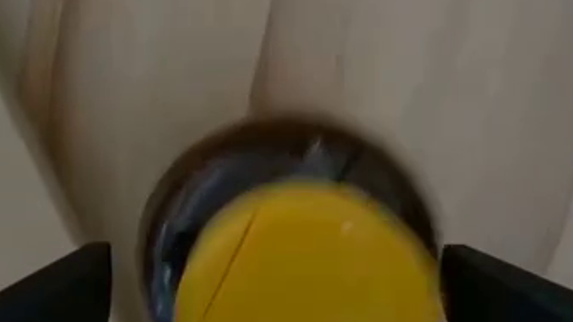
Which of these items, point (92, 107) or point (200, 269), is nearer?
point (200, 269)

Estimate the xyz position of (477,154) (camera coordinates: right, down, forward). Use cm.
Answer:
(7.8, -0.3, 23.7)

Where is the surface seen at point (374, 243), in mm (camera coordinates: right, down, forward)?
(15, 14, 96)

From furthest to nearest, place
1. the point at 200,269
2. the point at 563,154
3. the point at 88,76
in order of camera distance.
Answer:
the point at 563,154, the point at 88,76, the point at 200,269

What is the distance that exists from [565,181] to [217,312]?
0.195 m

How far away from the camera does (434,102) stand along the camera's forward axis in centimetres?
23.3

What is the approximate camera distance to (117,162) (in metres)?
0.223

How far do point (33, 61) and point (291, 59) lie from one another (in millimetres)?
103

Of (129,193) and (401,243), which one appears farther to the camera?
(129,193)

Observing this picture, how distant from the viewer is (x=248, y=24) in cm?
22.1

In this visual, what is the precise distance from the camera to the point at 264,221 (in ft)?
0.312

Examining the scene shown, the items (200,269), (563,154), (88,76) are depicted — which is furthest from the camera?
(563,154)

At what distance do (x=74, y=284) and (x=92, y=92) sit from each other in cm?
15.2

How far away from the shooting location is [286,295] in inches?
3.75

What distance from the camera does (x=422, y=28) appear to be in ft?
0.749

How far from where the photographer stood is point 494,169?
0.784 ft

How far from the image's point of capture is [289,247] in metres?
0.095

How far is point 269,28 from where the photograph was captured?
22.2cm

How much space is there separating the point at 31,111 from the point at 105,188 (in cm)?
4.3

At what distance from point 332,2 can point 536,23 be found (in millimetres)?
82

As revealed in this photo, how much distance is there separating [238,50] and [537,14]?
120 mm

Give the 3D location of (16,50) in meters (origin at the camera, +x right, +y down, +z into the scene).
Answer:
(-0.107, -0.044, 0.213)

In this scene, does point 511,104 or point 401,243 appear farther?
point 511,104
